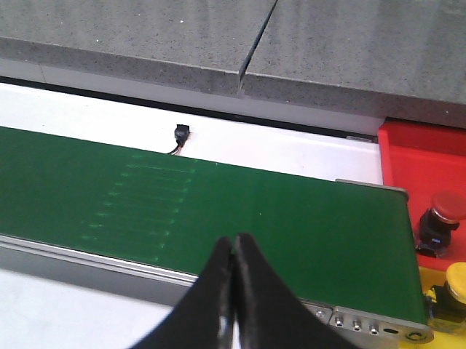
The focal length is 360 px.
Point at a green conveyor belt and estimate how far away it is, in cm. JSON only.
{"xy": [337, 239], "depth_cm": 34.9}
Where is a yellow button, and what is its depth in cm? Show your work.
Location: (456, 270)
Edges: (456, 262), (456, 299)
Size in the image = 299 - 262 = 37 px
Actual size ≈ 3.2 cm
Distance from the camera = focal length × actual size / size in the image = 360 × 3.2 / 37 = 31.1 cm
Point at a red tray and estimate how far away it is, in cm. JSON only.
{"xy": [423, 155], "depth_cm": 54.4}
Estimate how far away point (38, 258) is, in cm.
35.6
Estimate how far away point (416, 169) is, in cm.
52.2
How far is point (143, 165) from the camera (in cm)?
41.6
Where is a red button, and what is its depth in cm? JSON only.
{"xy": [448, 203], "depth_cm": 37.5}
